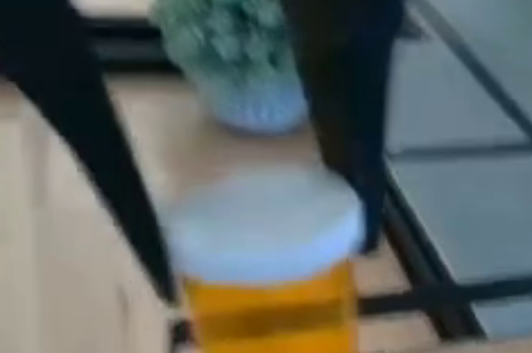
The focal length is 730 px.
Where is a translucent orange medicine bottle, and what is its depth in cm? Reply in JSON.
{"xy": [266, 231], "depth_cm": 16.7}
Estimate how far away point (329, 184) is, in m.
0.18
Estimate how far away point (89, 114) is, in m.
0.15
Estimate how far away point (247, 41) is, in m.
0.51
